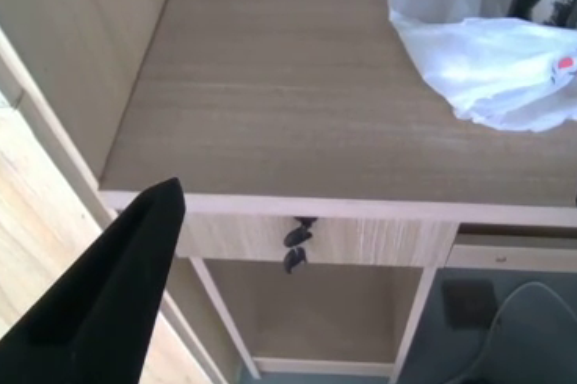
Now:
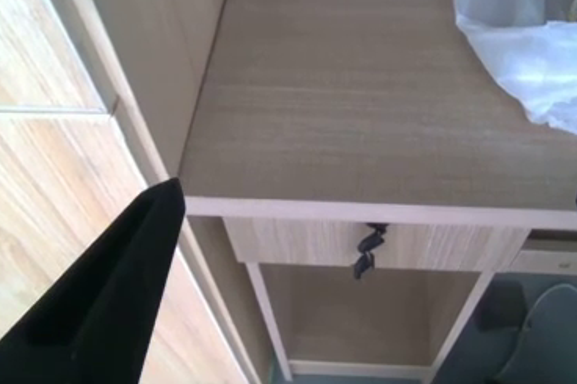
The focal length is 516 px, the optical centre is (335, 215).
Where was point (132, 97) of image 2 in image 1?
[38, 92]
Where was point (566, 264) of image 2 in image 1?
[503, 258]
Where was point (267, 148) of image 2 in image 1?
[195, 143]
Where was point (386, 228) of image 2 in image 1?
[313, 222]
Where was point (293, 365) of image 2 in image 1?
[259, 363]
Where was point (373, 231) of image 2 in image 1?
[300, 225]
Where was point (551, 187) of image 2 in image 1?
[473, 180]
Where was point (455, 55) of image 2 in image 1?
[390, 51]
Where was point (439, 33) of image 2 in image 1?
[377, 30]
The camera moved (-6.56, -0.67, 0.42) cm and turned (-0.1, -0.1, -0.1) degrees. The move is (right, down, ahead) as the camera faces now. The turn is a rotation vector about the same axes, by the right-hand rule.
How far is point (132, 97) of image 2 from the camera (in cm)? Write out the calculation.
Match in image 1: (38, 92)
Lens distortion: small
Without the rotation = (38, 92) rotated by (0.1, 0.1, 0.1) degrees = (39, 91)
Shift in x = 39 - 132 = -93 px
Pixels from centre = 39 - 335 = -296 px
Depth = (focal length * move right - pixels from centre * move ahead) / shift = (516 * (-6.56) - (-296) * 0.42) / (-93) = (-3384.96 - (-124.32)) / (-93) = -3260.64 / (-93) = 35.1 cm
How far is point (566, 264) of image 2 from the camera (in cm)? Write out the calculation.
Match in image 1: (503, 258)
Lens distortion: small
Without the rotation = (503, 258) rotated by (0.1, 0.1, 0.1) degrees = (504, 257)
Shift in x = 504 - 566 = -62 px
Pixels from centre = 504 - 335 = 169 px
Depth = (focal length * move right - pixels from centre * move ahead) / shift = (516 * (-6.56) - 169 * 0.42) / (-62) = (-3384.96 - 70.98) / (-62) = -3455.94 / (-62) = 55.7 cm
